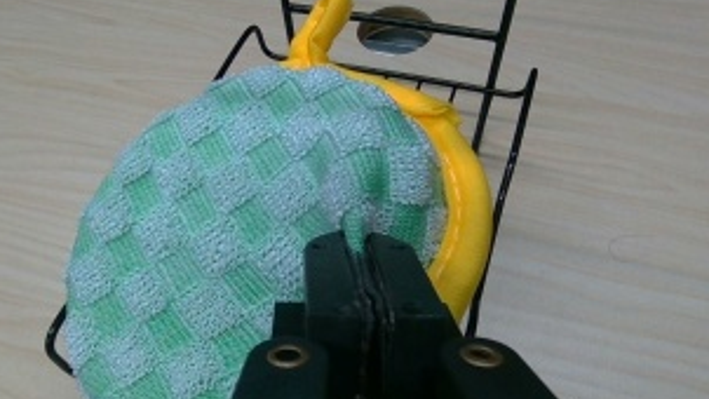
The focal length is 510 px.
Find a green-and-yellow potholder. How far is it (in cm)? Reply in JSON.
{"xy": [311, 151], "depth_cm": 11.4}
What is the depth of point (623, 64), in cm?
29.5
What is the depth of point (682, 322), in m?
0.21
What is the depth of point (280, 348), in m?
0.07
